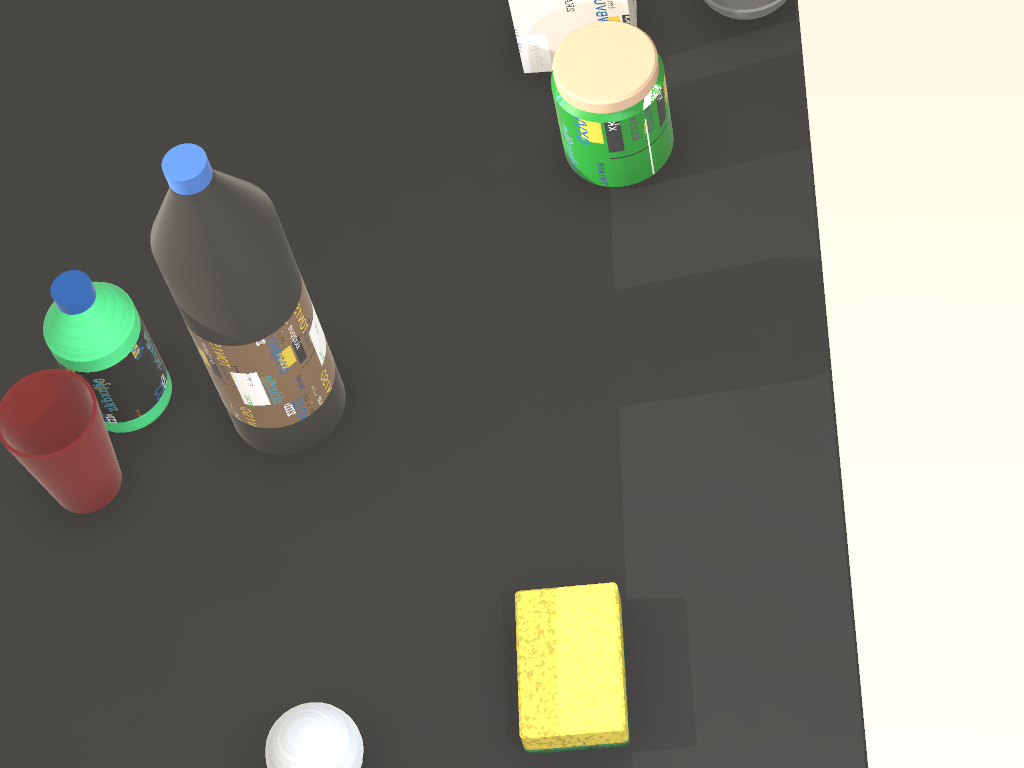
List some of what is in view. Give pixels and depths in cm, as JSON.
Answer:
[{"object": "sponge", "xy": [571, 668], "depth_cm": 165.3}]

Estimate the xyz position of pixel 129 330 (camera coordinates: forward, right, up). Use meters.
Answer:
(1.758, -0.278, 0.039)

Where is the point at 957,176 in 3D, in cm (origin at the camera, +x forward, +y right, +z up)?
(275.2, 50.7, 23.6)

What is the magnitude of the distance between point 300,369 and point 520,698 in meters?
0.286

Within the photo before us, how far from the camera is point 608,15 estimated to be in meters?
1.897

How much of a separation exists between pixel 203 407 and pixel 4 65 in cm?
40.3

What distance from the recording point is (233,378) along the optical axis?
1.719 meters

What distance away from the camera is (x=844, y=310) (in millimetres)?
2681

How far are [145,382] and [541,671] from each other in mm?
384

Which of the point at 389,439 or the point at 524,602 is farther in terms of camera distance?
the point at 389,439

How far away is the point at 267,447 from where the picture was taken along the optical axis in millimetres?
1803

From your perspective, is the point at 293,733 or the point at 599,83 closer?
the point at 293,733

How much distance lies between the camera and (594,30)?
1.835m

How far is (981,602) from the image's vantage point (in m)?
2.478

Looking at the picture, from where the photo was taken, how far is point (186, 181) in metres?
1.561

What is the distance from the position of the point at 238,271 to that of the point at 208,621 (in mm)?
284

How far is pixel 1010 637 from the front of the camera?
2454 mm

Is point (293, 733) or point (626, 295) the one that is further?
point (626, 295)
